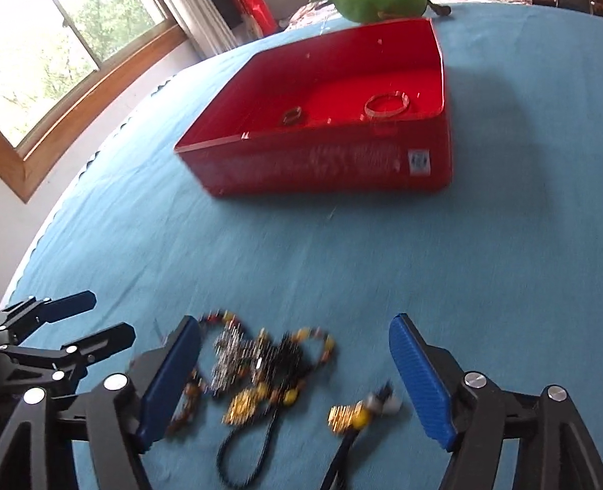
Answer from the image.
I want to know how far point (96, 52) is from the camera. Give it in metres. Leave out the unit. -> 1.176
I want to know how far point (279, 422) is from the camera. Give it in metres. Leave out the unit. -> 0.165
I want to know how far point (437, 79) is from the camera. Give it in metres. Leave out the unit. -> 0.299
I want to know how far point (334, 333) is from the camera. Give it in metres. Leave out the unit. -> 0.186
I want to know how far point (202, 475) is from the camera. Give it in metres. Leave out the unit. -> 0.156
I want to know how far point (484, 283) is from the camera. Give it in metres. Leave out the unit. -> 0.164
